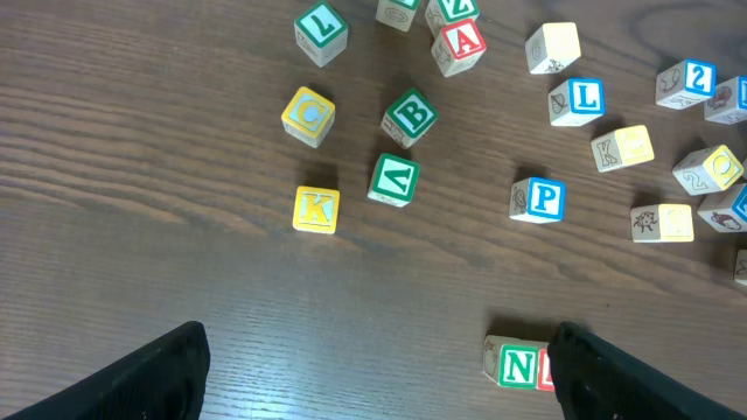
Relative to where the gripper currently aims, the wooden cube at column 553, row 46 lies 15 cm right and 6 cm up.
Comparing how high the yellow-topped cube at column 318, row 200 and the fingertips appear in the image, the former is higher.
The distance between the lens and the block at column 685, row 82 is 32 cm.
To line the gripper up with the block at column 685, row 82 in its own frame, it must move 3 cm up.
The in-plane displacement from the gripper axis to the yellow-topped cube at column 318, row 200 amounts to 4 cm left and 4 cm down.
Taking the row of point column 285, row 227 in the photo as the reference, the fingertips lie below it.
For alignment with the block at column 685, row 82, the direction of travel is right.
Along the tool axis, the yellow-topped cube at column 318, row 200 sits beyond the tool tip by 17 cm.
